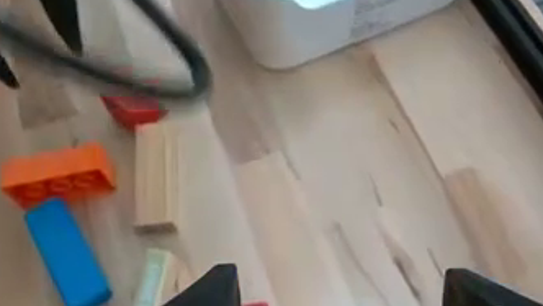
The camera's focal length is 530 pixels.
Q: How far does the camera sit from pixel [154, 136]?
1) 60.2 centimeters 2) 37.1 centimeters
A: 2) 37.1 centimeters
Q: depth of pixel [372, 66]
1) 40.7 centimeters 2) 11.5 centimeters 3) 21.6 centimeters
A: 1) 40.7 centimeters
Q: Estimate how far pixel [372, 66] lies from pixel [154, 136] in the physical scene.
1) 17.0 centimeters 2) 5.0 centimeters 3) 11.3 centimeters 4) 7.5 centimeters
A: 1) 17.0 centimeters
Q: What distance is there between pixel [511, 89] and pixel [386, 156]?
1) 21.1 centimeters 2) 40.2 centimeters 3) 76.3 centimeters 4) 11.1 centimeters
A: 4) 11.1 centimeters
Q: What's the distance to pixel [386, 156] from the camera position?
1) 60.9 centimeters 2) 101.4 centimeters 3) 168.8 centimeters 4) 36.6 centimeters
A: 4) 36.6 centimeters
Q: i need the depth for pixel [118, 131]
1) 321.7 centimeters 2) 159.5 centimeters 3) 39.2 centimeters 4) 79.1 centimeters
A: 3) 39.2 centimeters
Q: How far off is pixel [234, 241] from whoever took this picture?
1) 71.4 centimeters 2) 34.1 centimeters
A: 2) 34.1 centimeters
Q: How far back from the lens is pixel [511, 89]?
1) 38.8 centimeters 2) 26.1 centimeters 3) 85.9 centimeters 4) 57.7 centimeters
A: 1) 38.8 centimeters
